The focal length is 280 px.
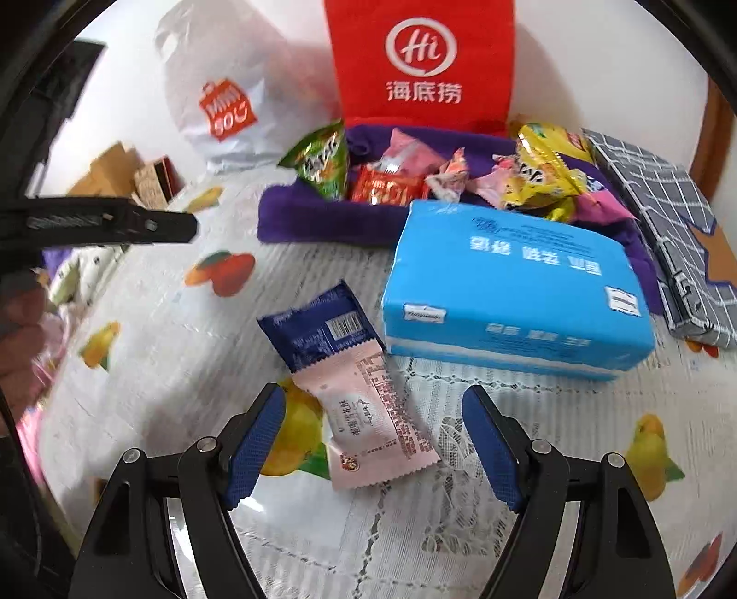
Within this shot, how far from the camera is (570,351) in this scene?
4.65 inches

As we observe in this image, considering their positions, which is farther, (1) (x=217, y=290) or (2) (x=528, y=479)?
(1) (x=217, y=290)

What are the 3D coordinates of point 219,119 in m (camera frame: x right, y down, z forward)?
(-0.227, -0.286, 0.298)

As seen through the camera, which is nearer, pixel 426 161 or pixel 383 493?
pixel 383 493

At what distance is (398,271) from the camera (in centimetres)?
13.3

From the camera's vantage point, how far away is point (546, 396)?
14.3cm

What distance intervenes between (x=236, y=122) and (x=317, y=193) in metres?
0.229

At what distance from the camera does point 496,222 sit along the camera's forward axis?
0.473ft

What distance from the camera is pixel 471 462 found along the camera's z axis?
12.8 cm

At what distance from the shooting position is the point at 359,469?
12.0cm

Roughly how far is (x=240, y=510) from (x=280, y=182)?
0.347m

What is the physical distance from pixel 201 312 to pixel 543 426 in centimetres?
26.2

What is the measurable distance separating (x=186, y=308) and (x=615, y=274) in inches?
12.52

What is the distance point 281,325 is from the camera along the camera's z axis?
0.159m

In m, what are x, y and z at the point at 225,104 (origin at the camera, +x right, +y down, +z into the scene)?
(-0.210, -0.295, 0.278)

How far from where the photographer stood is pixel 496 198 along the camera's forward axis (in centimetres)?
23.2

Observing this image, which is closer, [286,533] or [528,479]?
[528,479]
